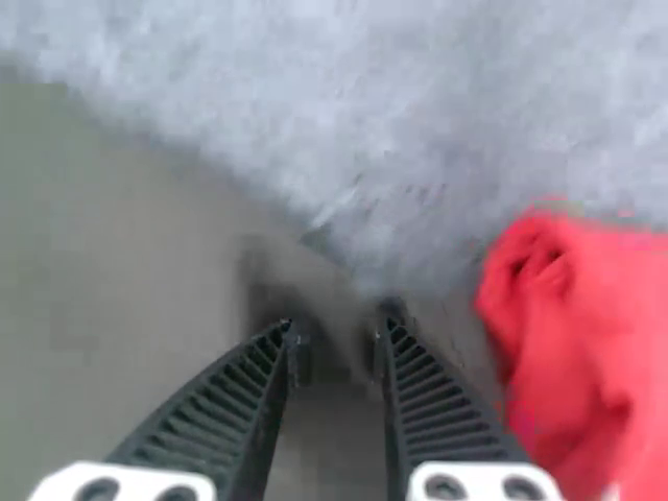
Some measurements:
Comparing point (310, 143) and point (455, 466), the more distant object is point (310, 143).
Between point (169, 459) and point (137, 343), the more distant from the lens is point (137, 343).
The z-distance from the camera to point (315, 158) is 0.141 meters.
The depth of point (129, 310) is 0.131 meters.
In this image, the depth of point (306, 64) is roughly 0.140 meters.
